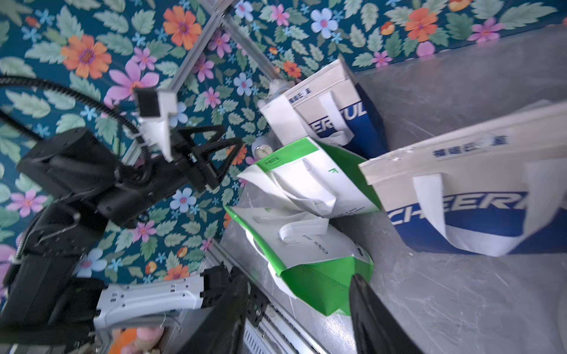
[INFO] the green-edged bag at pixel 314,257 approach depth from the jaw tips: 5.6 in
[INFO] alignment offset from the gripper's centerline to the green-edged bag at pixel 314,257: 1.1 in right / 5.6 in down
